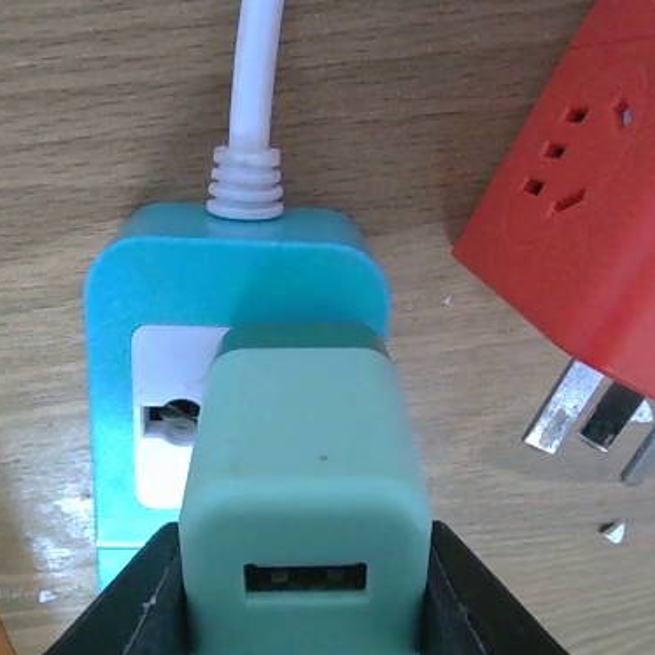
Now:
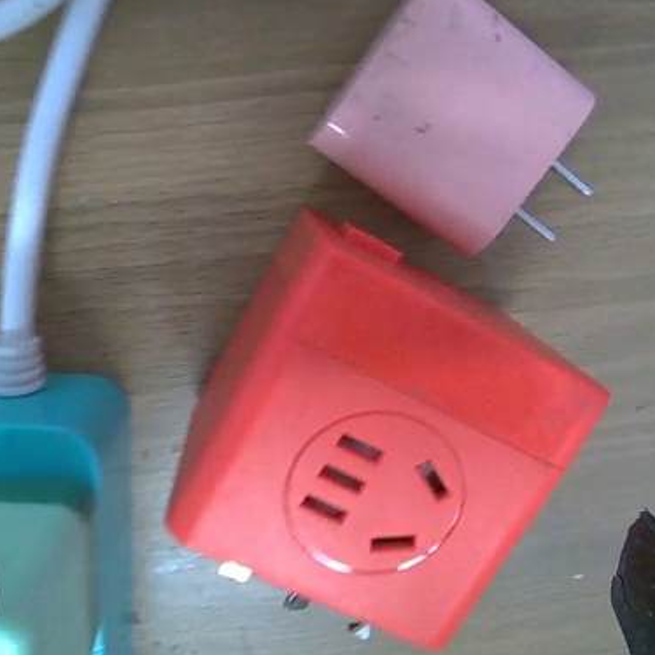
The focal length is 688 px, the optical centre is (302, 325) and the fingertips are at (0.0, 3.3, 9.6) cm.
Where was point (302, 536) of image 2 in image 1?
out of view
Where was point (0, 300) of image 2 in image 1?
[229, 94]
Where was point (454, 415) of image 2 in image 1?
out of view
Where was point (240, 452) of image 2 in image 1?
out of view
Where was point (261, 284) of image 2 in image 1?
[574, 59]
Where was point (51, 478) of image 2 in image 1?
[333, 322]
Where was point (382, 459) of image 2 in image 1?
out of view
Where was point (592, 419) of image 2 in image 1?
out of view
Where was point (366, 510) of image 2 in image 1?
out of view
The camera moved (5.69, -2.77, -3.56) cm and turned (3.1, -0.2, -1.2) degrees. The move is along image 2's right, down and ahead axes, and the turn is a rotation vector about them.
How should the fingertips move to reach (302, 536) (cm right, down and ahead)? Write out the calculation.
Same point in image 1: out of view, so can't triangulate
Depth: about 11.9 cm
Right of the camera = (x - centre x) * depth / focal length = (302 - 302) * 11.9 / 688 = 0.0 cm
Down from the camera = (y - centre y) * depth / focal length = (536 - 325) * 11.9 / 688 = 3.6 cm
From the fingertips = (right, down, depth) - fingertips = (0.0, 3.6, 11.9) - (0.0, 3.3, 9.6) = (0.0, 0.3, 2.3) cm
If I closed now, would that point be between the fingertips? no
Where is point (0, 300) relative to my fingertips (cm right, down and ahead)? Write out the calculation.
Same point in image 1: (229, 94)
Lens distortion: small
Corrected for the turn = (229, 94) rotated by (-3.1, 0.2, 1.2) degrees = (237, 133)
Parallax in x = 237 - 0 = 237 px
Pixels from centre = 237 - 302 = -65 px
Depth = (focal length * move right - pixels from centre * move ahead) / parallax = (688 * 5.69 - (-65) * (-3.56)) / 237 = (3914.72 - 231.4) / 237 = 3683.32 / 237 = 15.5 cm
Right of the camera = (x - centre x) * depth / focal length = (0 - 302) * 15.5 / 688 = -6.8 cm
Down from the camera = (y - centre y) * depth / focal length = (300 - 325) * 15.5 / 688 = -0.6 cm
From the fingertips = (right, down, depth) - fingertips = (-6.8, -0.6, 15.5) - (0.0, 3.3, 9.6) = (-6.8, -3.9, 5.9) cm
If I closed now, would that point be between the fingertips? no
